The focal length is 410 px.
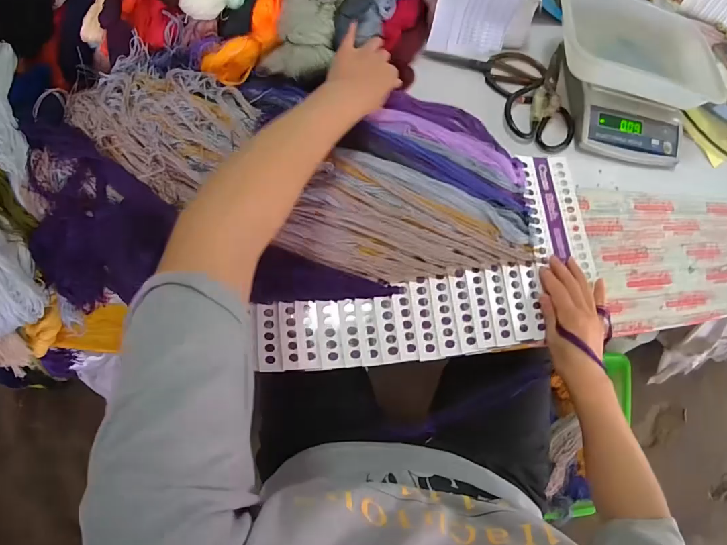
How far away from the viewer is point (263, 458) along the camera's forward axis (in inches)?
22.44

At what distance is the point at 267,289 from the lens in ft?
1.571

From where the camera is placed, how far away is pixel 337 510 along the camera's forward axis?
10.10 inches

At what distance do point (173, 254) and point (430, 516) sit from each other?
276 mm

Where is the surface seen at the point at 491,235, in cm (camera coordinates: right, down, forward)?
(15.0, -4.3, 46.7)

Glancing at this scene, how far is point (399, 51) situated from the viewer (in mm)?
533

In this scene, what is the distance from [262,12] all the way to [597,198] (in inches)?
20.47

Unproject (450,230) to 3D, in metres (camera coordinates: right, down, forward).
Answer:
(0.100, -0.049, 0.465)

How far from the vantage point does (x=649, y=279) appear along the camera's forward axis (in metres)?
0.470

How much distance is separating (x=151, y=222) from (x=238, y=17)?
10.48 inches

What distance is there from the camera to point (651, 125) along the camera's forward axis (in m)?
0.486

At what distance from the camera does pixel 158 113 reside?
1.391ft

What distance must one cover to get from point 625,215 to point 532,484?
0.411m

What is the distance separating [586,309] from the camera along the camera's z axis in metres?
0.420

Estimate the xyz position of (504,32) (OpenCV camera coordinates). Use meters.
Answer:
(0.196, -0.375, 0.535)

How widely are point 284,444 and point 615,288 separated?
19.94 inches

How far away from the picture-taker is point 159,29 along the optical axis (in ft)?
1.385

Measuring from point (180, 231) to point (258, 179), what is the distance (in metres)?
0.093
